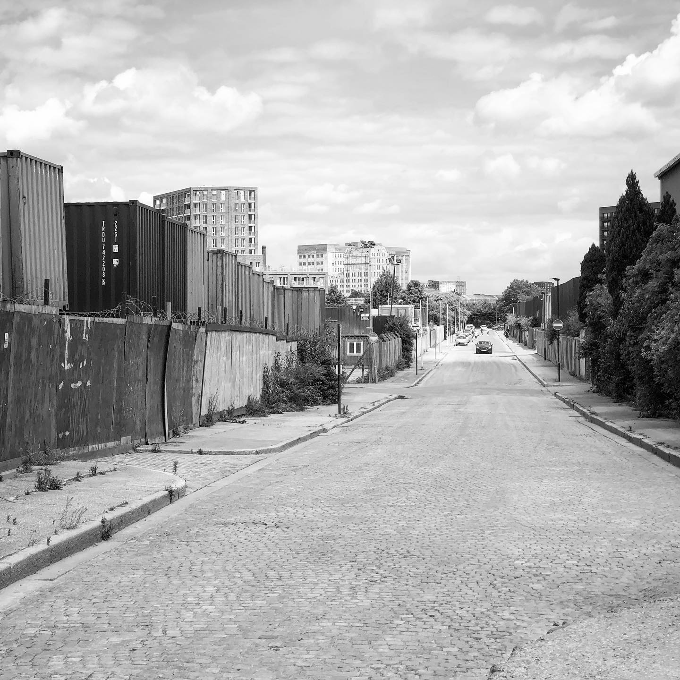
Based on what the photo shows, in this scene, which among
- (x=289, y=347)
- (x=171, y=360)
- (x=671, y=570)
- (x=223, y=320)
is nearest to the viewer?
(x=671, y=570)

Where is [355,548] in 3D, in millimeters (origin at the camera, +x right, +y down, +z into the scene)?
(141, 1918, 7449)

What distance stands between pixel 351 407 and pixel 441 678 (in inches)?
940

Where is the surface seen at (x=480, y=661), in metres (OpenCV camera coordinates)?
(0.82, 1.87, 4.70)

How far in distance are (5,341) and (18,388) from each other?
74cm

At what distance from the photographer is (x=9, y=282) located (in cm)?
1206

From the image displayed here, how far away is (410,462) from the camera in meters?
13.6

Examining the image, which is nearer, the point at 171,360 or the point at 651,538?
the point at 651,538

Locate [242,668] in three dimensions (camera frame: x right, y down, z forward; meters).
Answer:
(-0.56, 1.87, 4.60)

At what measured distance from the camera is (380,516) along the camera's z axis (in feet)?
29.2

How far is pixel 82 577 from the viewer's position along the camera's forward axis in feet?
22.3

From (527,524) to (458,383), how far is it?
123ft

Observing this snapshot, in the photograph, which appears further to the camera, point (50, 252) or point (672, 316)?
point (672, 316)

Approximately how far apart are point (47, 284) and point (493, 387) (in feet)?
105

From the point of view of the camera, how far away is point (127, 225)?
1603 centimetres

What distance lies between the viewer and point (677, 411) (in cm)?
2003

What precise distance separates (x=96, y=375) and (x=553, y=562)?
8805 millimetres

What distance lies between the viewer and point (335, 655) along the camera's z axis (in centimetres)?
479

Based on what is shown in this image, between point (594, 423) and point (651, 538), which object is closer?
point (651, 538)

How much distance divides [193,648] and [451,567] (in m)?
2.59

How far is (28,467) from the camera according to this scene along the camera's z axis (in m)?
11.0

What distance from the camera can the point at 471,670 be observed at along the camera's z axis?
180 inches

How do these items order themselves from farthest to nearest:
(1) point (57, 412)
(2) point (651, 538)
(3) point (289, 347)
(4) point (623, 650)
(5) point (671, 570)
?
(3) point (289, 347), (1) point (57, 412), (2) point (651, 538), (5) point (671, 570), (4) point (623, 650)
